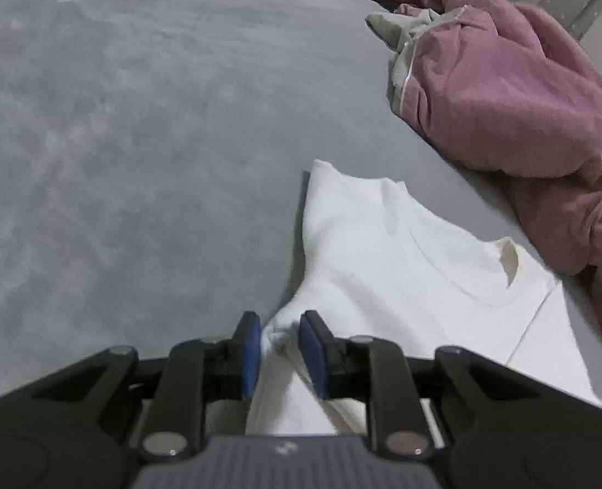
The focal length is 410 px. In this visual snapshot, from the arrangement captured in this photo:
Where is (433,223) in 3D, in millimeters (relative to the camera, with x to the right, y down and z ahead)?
(106, -16, 317)

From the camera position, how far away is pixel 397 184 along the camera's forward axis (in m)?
0.314

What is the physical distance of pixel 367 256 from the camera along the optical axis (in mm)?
225

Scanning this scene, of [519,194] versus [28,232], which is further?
[519,194]

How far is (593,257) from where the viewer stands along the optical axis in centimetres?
39.5

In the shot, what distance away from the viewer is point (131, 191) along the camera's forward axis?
0.645 feet

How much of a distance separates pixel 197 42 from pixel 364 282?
252 mm

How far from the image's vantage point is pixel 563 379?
28.5 cm

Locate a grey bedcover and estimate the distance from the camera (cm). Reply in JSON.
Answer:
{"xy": [56, 123], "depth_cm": 19.1}

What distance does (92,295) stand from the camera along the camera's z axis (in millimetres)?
157

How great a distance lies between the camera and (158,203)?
20.1 centimetres

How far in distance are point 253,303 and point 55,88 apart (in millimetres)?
174

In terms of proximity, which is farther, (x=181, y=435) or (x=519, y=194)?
(x=519, y=194)

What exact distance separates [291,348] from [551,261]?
15.53 inches

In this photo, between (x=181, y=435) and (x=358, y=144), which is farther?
(x=358, y=144)

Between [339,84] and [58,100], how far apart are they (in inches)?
11.33

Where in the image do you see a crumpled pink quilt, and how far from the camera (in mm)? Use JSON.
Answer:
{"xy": [552, 134], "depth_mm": 367}

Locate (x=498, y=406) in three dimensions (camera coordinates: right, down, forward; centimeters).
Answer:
(3.8, 3.1, 6.8)

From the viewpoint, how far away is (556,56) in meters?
0.538
